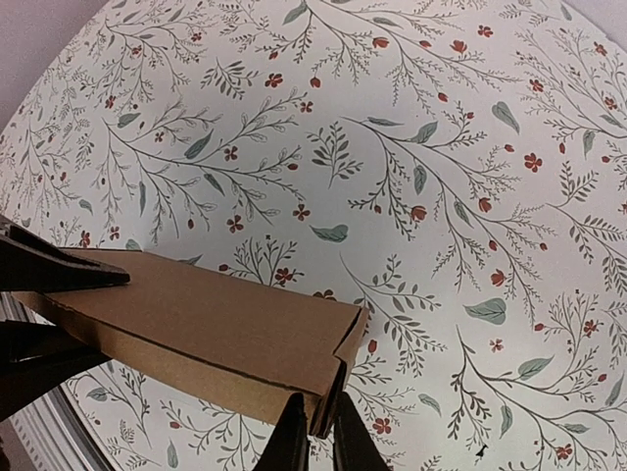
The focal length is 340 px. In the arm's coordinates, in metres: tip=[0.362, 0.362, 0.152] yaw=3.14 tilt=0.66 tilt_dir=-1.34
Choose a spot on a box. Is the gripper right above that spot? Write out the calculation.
Box: pixel (240, 343)
Spot straight below the gripper: (318, 406)
Gap right in the picture ≈ -0.031 m
Gap up in the picture ≈ 0.017 m
Picture right, in the arm's axes = (cos(yaw), sin(yaw)) = (cos(3.14), sin(3.14)) = (-1.000, 0.002)
Picture up, in the arm's axes = (-sin(yaw), cos(yaw)) = (-0.002, -1.000)
Move = gap right · picture right + gap up · picture up = -0.031 · (-1.000, 0.002) + 0.017 · (-0.002, -1.000) = (0.031, -0.017) m
Goal = tip + move = (0.362, 0.362) + (0.031, -0.017) = (0.393, 0.345) m
Length of the move = √(0.031² + (-0.017)²) = 0.035 m
Lined up (within 0.02 m)? 0.035 ≥ 0.02, so no
